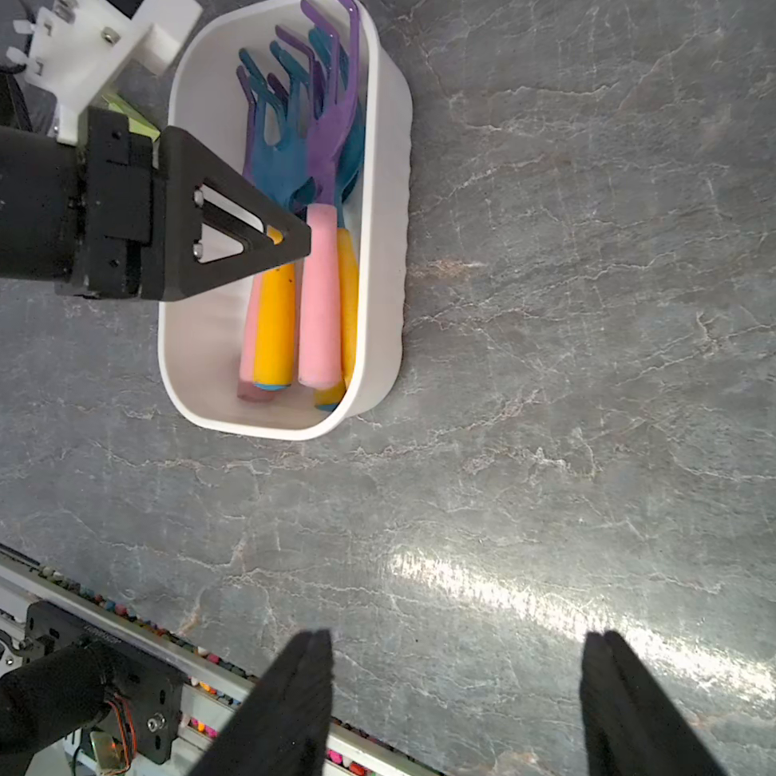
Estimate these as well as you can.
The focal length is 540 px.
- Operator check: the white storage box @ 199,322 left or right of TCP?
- Left
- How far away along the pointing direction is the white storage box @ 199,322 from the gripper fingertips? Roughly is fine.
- 282 millimeters
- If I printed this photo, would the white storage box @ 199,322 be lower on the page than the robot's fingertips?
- No
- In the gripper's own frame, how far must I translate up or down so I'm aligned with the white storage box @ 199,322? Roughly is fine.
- 56 millimeters down
